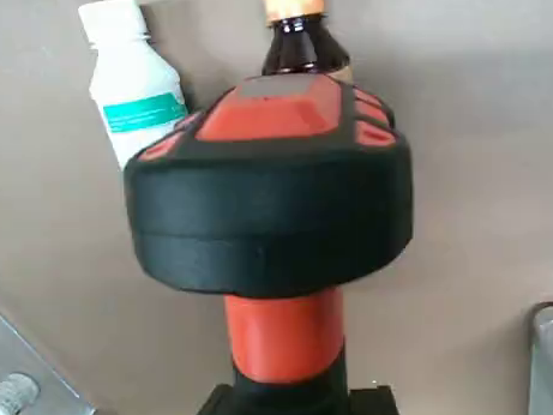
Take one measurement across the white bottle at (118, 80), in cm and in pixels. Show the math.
Actual size ≈ 4.2 cm
Opposite edges: (90, 92), (166, 60)
Size in pixels = √((166 - 90)² + (92 - 60)²) = 82 px
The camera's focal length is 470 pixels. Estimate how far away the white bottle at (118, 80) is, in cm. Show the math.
Distance = focal length × actual size / size in pixels = 470 × 4.2 / 82 = 24.1 cm
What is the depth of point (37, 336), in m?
0.38
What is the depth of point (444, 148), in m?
0.26
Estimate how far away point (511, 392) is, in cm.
33.8
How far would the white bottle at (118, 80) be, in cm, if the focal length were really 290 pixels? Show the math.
Distance = focal length × actual size / size in pixels = 290 × 4.2 / 82 = 14.9 cm
